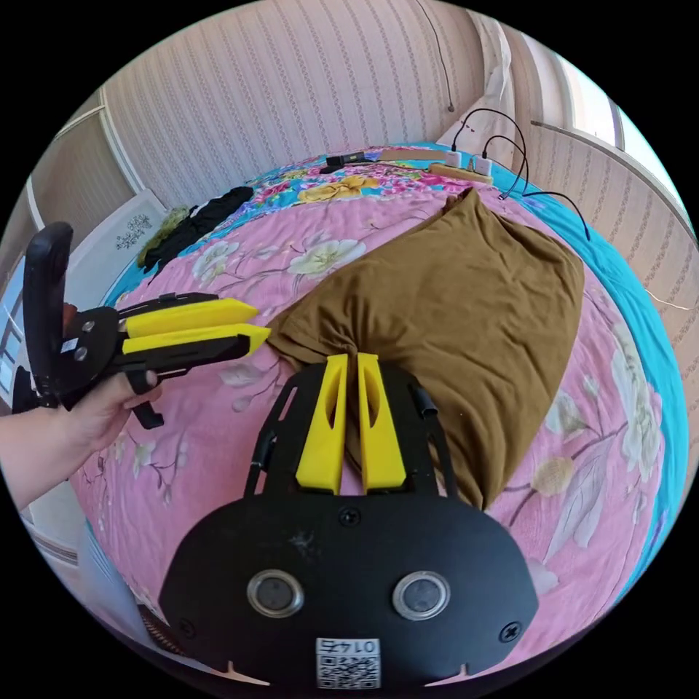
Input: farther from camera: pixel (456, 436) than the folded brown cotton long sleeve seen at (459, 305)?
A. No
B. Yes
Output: A
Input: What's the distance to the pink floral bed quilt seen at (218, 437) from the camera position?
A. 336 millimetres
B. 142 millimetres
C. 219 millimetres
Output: B
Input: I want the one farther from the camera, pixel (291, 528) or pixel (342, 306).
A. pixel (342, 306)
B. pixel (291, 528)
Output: A
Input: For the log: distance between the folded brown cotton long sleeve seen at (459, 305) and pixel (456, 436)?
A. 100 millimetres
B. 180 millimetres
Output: A
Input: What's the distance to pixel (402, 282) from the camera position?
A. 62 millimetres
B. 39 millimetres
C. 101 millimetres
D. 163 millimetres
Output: D
